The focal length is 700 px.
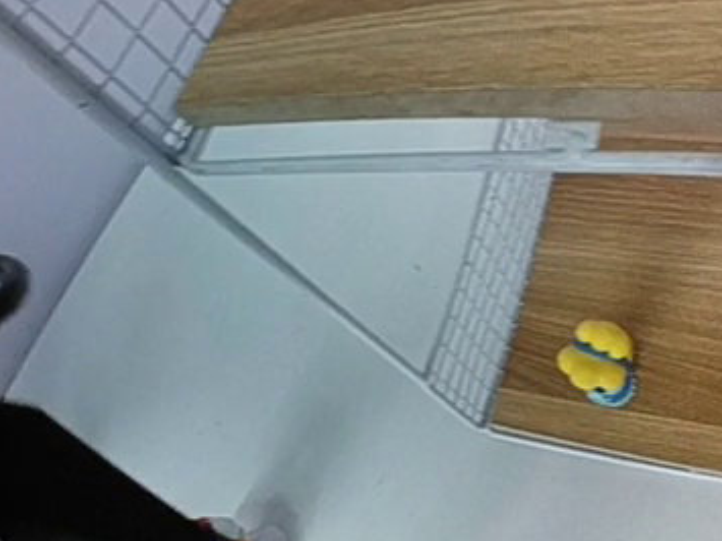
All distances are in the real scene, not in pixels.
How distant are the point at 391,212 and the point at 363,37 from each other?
310mm

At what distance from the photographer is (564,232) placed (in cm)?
36.6

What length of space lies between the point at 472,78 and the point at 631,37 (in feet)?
0.093

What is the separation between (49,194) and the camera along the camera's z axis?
0.569 metres

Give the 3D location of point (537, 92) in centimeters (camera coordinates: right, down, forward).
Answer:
(2.9, -2.9, 11.0)

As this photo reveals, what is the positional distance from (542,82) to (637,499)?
0.827 feet

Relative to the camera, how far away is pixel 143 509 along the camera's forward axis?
4.27 inches

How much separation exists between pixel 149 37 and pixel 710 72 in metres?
0.122

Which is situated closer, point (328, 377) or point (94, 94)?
point (94, 94)

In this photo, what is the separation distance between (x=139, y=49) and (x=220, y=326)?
1.112 feet

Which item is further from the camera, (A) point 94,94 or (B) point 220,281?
(B) point 220,281

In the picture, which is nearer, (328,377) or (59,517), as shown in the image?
(59,517)

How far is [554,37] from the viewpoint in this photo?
0.367 feet

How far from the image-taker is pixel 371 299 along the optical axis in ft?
1.390

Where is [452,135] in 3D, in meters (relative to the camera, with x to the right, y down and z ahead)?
(0.017, -0.026, 0.130)

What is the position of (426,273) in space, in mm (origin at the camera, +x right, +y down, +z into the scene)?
(38, 2, 412)

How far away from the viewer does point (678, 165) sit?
0.102m

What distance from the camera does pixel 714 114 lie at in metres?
0.095

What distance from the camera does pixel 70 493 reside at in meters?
0.105

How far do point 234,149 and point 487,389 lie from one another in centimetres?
22.2

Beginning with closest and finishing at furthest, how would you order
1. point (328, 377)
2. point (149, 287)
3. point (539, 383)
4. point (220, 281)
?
point (539, 383) → point (328, 377) → point (220, 281) → point (149, 287)

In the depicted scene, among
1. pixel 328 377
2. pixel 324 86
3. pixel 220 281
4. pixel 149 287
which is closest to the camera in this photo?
pixel 324 86

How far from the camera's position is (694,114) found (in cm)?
9.7
